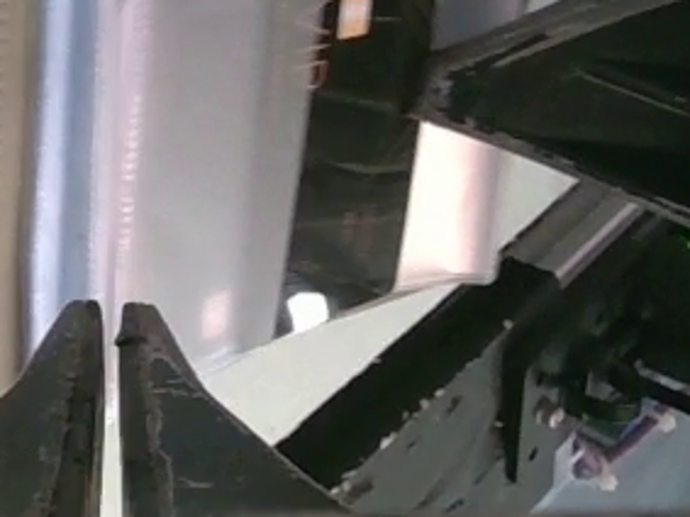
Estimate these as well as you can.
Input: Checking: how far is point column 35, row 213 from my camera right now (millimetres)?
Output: About 180 mm.
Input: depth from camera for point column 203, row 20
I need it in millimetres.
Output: I'd estimate 189 mm.
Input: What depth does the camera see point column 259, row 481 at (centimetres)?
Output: I'd say 8.5 cm.
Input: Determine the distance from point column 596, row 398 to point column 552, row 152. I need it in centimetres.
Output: 20.8 cm or so.
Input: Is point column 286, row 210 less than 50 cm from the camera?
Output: yep
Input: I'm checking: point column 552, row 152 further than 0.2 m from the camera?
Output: yep
